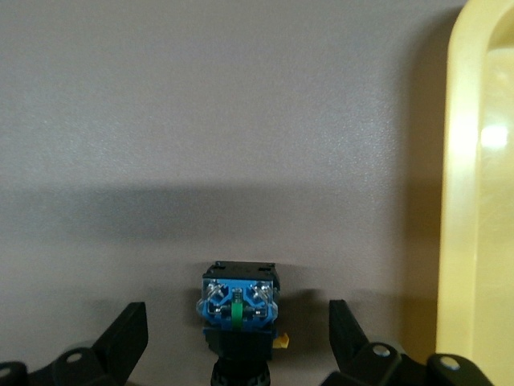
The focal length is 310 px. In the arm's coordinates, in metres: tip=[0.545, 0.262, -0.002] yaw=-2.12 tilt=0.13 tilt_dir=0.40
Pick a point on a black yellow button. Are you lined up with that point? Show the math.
Black yellow button: at (238, 305)
Going straight down, the gripper lands at: (238, 307)
Error right in the picture ≈ 0.006 m
Error up in the picture ≈ 0.012 m
Picture right, in the arm's axes = (cos(yaw), sin(yaw)) = (cos(-2.12), sin(-2.12)) = (-0.522, -0.853)
Picture up, in the arm's axes = (-sin(yaw), cos(yaw)) = (0.853, -0.522)
Move = error right × picture right + error up × picture up = 0.006 × (-0.522, -0.853) + 0.012 × (0.853, -0.522) = (0.007, -0.011) m
New position = tip + move = (0.545, 0.262) + (0.007, -0.011) = (0.552, 0.251) m
Length of the move = √(0.007² + (-0.011)²) = 0.013 m
Lined up (within 0.02 m)? 0.013 < 0.02, so yes
